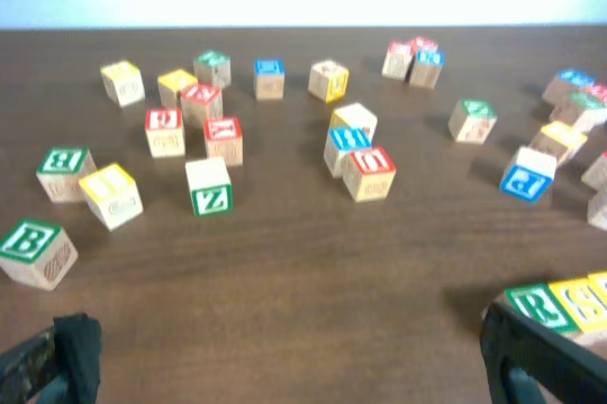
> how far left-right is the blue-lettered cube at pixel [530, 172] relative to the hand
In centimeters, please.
21.1 cm right
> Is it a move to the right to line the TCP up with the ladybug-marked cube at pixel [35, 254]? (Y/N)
N
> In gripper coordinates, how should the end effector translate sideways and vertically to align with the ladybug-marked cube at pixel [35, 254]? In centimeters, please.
14.5 cm left, 5.1 cm down
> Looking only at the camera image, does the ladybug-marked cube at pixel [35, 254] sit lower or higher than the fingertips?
higher
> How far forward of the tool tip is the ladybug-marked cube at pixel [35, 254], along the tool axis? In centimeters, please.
approx. 11.0 cm
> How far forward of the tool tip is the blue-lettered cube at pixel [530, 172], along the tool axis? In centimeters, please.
approx. 21.4 cm
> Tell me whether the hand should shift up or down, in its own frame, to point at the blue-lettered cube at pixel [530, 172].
down
